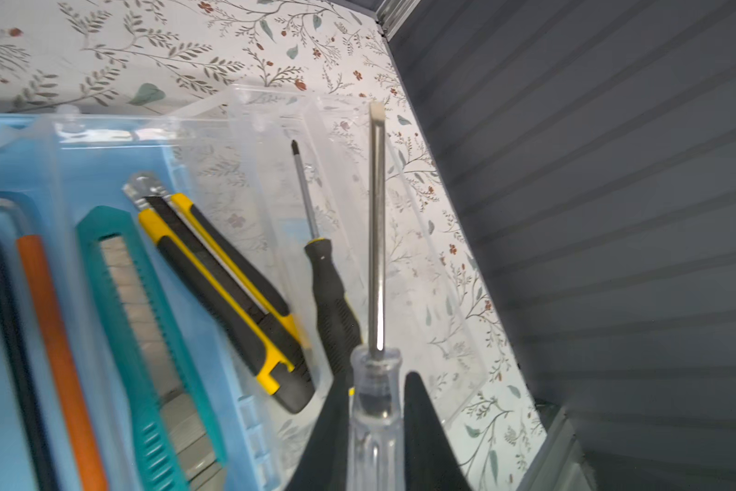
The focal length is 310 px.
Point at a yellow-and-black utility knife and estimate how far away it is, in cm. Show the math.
Pixel: (237, 295)
Endpoints: (142, 172), (312, 394)
Size in pixels = √((312 - 142)² + (394 - 172)²) = 280 px
True size ≈ 16.2 cm
Depth = focal length · true size / size in pixels = 310 · 16.2 / 280 = 17.9 cm
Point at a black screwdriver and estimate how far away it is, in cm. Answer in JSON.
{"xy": [336, 320], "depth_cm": 17.5}
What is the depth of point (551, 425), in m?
0.466
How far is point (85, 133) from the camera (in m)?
0.174
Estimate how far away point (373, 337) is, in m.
0.095
